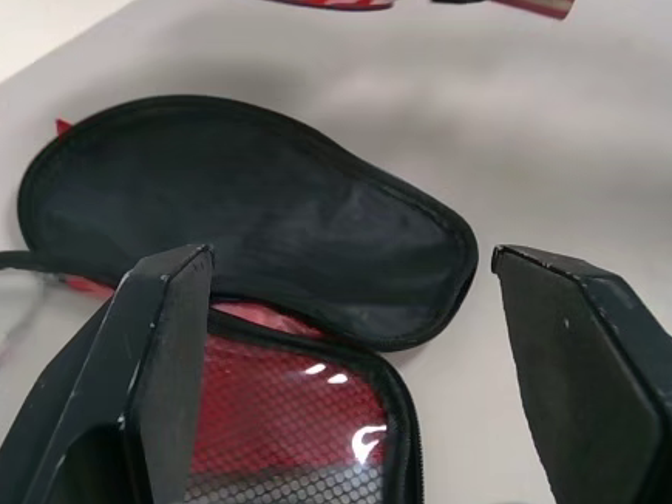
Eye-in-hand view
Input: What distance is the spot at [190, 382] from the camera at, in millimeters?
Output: Its depth is about 82 mm.
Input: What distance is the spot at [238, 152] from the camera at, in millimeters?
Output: Its depth is about 386 mm.
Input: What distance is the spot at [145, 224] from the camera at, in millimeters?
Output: Its depth is about 340 mm.
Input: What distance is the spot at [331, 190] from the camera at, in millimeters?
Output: Its depth is about 356 mm.
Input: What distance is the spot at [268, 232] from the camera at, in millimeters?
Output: Its depth is about 336 mm.
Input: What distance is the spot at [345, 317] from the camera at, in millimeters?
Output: Its depth is about 288 mm.
